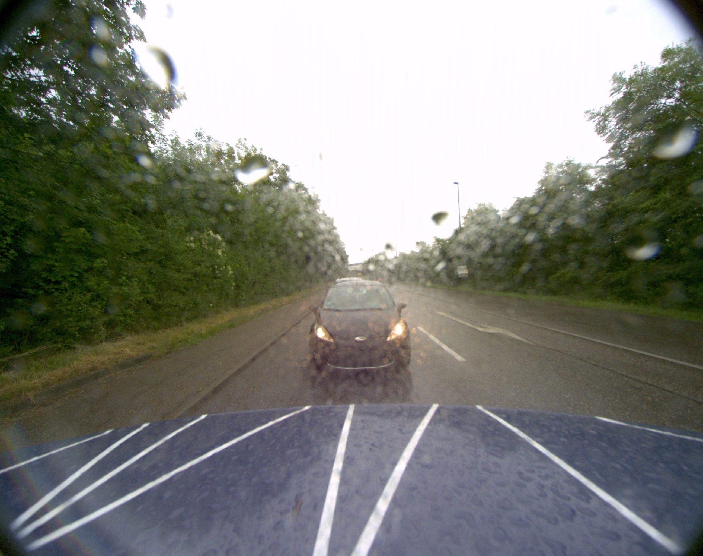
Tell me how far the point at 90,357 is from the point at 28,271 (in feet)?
6.03

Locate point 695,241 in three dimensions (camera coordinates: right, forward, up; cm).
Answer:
(1071, 771, 123)

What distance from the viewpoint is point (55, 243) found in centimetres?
452

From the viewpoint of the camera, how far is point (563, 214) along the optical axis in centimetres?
1391

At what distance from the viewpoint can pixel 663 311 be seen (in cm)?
883

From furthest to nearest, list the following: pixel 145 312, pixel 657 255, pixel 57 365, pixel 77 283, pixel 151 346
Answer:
pixel 657 255, pixel 145 312, pixel 151 346, pixel 77 283, pixel 57 365

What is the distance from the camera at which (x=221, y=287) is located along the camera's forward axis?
9.71m

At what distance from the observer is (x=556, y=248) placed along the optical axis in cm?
1405

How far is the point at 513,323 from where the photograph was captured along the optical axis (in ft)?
26.0

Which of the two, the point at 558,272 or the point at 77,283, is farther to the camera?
the point at 558,272

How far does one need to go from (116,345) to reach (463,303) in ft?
44.0

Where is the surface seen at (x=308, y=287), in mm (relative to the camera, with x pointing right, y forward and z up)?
(-5120, 28615, -821)

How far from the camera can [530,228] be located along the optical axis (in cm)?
1575

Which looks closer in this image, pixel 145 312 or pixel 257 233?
pixel 145 312

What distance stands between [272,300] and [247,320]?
6956 millimetres

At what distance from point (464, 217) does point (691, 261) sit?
19.0 metres

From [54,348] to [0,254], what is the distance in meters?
1.73

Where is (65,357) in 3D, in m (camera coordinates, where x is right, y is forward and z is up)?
(-5.21, 4.48, -1.40)

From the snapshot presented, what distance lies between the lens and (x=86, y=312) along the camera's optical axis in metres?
4.94

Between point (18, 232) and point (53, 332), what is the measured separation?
175cm

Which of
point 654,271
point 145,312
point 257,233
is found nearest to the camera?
point 145,312

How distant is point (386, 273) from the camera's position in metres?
66.1
